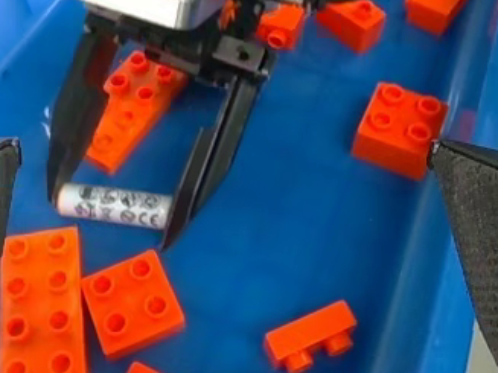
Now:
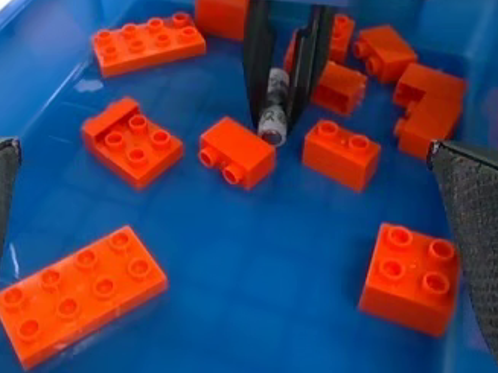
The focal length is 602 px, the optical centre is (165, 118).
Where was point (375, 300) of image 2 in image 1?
[365, 147]
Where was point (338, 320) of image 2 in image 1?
[331, 163]
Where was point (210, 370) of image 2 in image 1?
[216, 198]
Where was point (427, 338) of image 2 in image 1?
[406, 181]
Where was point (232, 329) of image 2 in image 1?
[237, 167]
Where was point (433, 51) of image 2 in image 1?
out of view
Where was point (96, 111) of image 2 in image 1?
out of view
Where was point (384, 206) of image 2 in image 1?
[385, 70]
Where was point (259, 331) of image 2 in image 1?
[261, 169]
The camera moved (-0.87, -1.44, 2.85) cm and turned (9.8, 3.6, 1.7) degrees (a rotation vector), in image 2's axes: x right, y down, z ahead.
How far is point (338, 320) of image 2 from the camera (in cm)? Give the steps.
Same point in image 1: (331, 163)
Lens distortion: small
With the camera's turn undone = (331, 163) rotated by (-9.8, -3.6, -1.7) degrees = (298, 263)
Disparity in y = 263 − 320 = -57 px
Pixels from centre = 263 − 118 = 145 px
Depth = (focal length × move down − pixels from centre × move ahead) / disparity = (602 × (-1.44) − 145 × 2.85) / (-57) = (-866.88 − 413.25) / (-57) = -1280.13 / (-57) = 22.5 cm
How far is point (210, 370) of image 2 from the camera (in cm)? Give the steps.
Same point in image 1: (216, 198)
Lens distortion: small
With the camera's turn undone = (216, 198) rotated by (-9.8, -3.6, -1.7) degrees = (183, 305)
Disparity in y = 305 − 370 = -65 px
Pixels from centre = 305 − 118 = 187 px
Depth = (focal length × move down − pixels from centre × move ahead) / disparity = (602 × (-1.44) − 187 × 2.85) / (-65) = (-866.88 − 532.95) / (-65) = -1399.83 / (-65) = 21.5 cm
